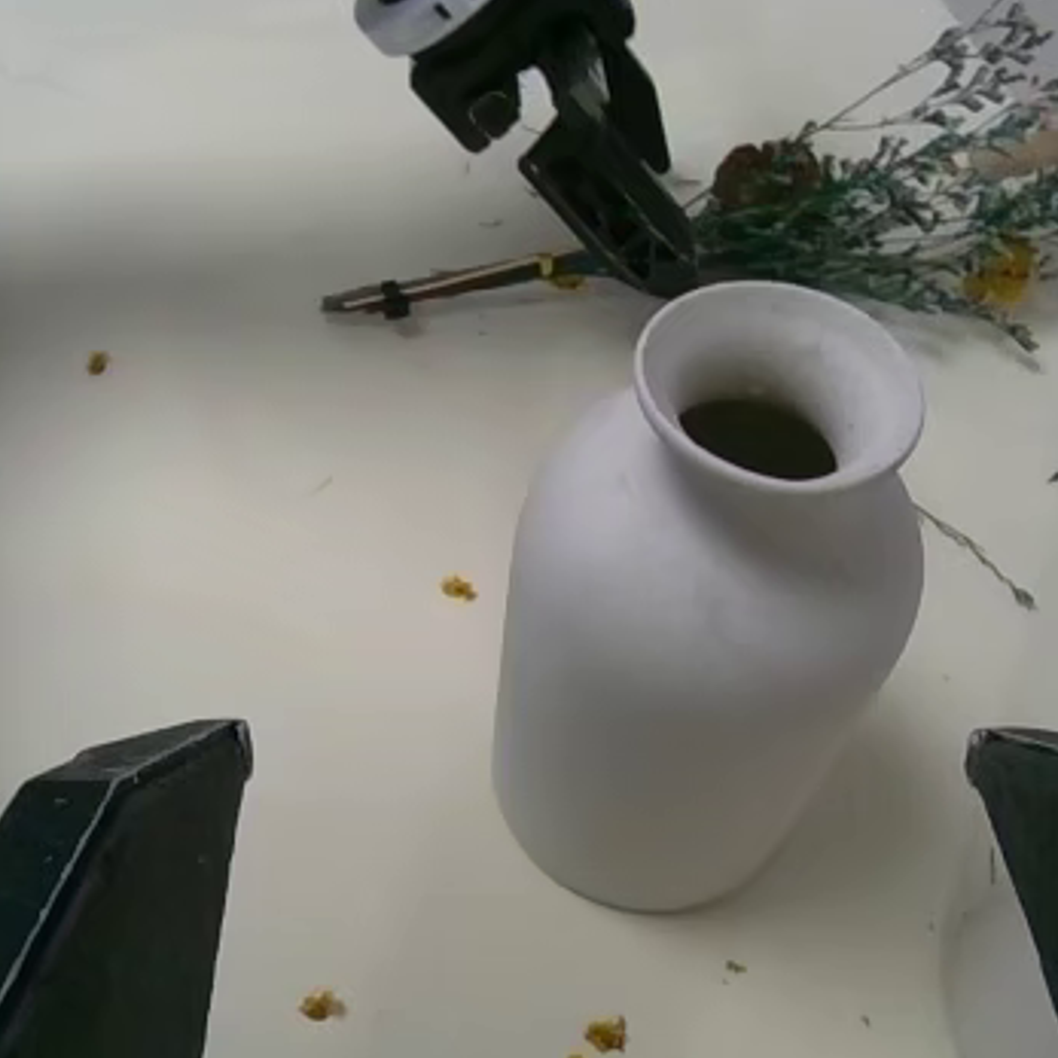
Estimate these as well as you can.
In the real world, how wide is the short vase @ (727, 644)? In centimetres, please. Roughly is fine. Probably around 7 centimetres.
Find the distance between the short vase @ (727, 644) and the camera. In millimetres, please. Roughly 199 millimetres.
